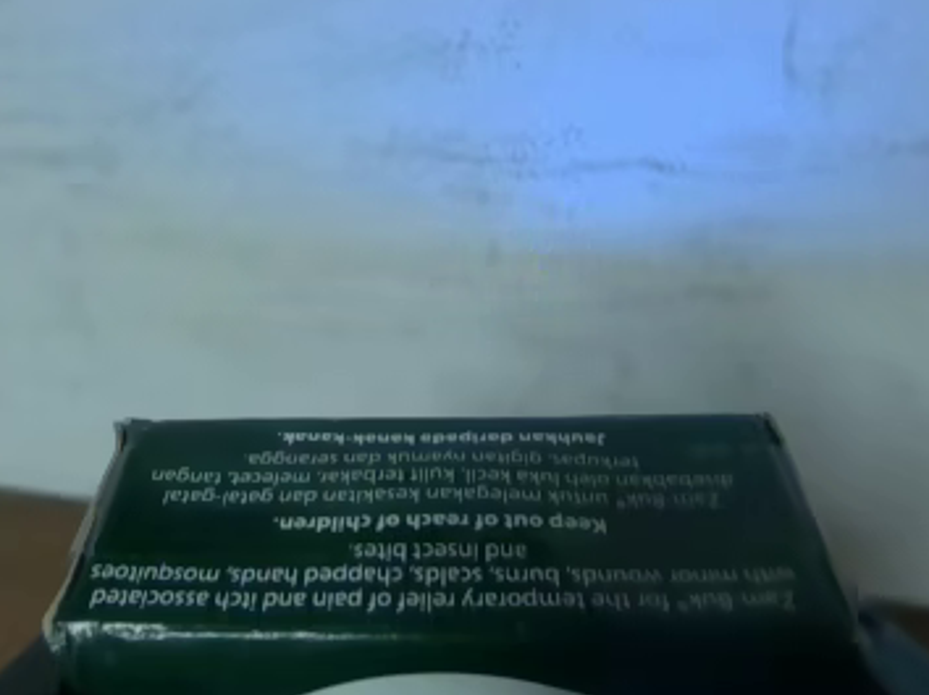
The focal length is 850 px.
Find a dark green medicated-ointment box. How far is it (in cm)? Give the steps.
Pixel: (413, 601)
Endpoints: (59, 600), (846, 600)
Size in pixels = 846 - 59 = 787 px
Actual size ≈ 5.7 cm
Distance = focal length × actual size / size in pixels = 850 × 5.7 / 787 = 6.2 cm
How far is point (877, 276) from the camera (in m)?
0.164
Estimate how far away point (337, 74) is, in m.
0.168
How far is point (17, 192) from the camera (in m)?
0.213
